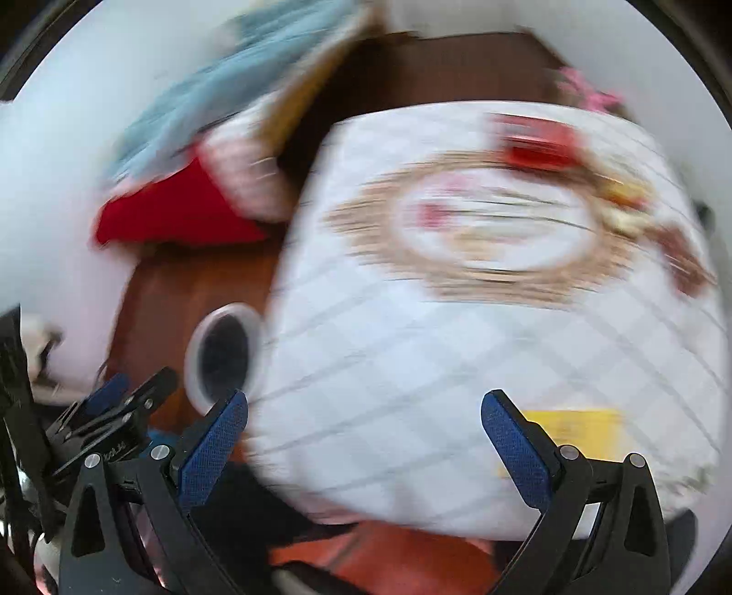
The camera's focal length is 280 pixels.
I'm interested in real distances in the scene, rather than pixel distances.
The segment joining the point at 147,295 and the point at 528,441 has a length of 185.0 cm.
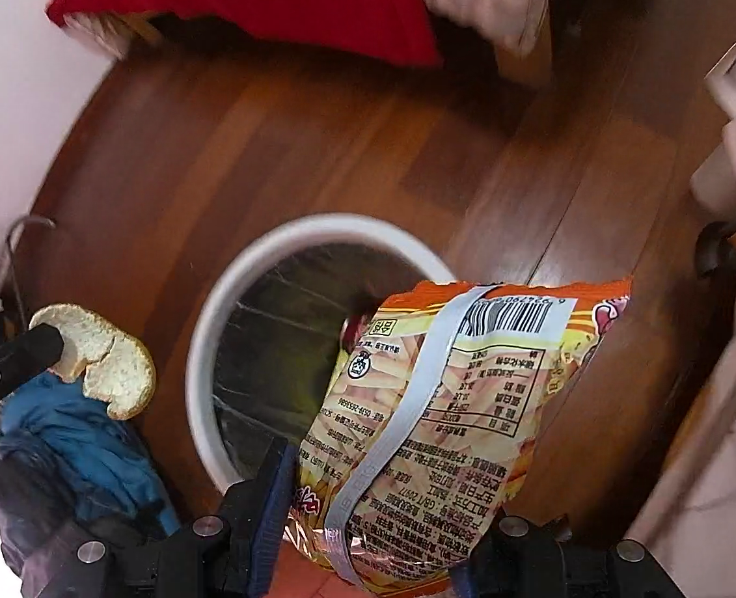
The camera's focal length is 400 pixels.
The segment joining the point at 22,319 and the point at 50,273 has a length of 27.0 cm.
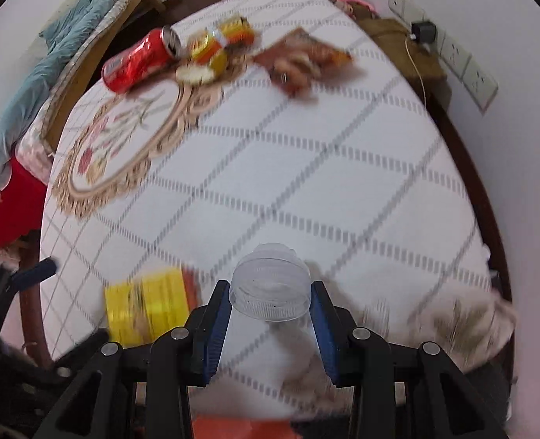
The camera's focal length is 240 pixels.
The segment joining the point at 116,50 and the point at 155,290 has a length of 232.2 cm.
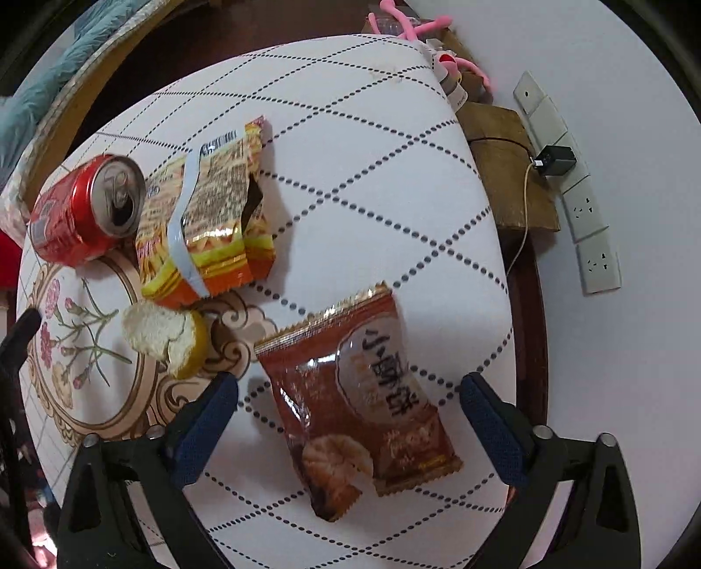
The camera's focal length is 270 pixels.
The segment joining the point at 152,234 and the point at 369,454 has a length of 13.9 cm.
